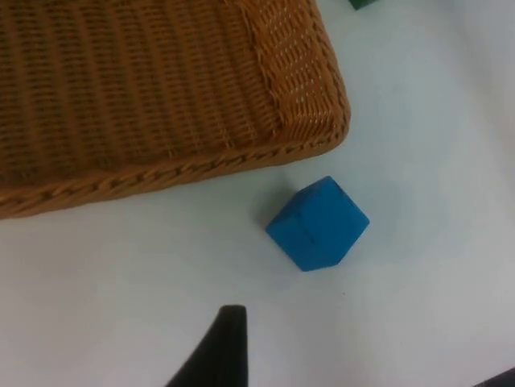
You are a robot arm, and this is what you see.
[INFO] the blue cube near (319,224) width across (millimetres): 68
